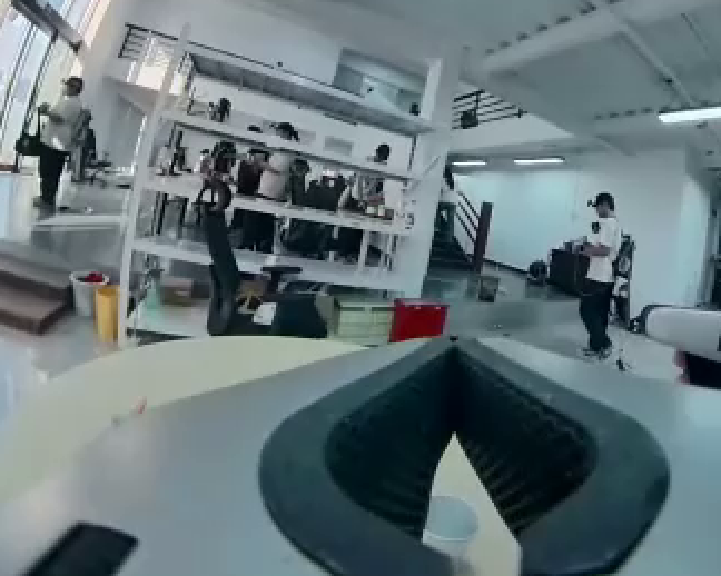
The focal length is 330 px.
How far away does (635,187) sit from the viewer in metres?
3.703

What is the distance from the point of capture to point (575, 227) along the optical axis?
4601mm

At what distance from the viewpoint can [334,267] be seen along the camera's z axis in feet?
8.950

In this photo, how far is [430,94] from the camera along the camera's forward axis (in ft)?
8.850

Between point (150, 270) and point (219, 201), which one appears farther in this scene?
point (150, 270)

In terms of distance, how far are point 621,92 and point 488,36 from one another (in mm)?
1701

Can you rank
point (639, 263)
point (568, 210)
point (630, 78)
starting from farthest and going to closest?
point (568, 210) → point (639, 263) → point (630, 78)

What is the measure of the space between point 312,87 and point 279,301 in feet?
4.494

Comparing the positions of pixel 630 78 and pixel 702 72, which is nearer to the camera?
pixel 702 72

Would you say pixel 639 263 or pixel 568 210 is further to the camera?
pixel 568 210

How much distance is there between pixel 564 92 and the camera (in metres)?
2.866

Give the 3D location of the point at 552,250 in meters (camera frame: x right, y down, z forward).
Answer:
(3.102, -0.479, 4.897)

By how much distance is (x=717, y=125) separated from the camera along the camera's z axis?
220.3 cm

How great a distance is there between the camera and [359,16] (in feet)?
7.414

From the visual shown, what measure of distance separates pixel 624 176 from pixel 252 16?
8.423 m

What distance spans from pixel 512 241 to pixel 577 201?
1.424 metres

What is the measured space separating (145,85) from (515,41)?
777.7 centimetres

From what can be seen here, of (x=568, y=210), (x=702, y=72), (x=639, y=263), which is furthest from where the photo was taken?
(x=568, y=210)

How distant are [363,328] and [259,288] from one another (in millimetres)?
783

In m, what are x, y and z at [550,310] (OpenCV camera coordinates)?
(2.446, 0.414, 4.059)

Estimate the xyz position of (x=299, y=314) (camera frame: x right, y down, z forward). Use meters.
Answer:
(-0.323, 0.145, 1.879)

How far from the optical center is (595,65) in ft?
6.933

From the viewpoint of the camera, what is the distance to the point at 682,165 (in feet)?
9.931
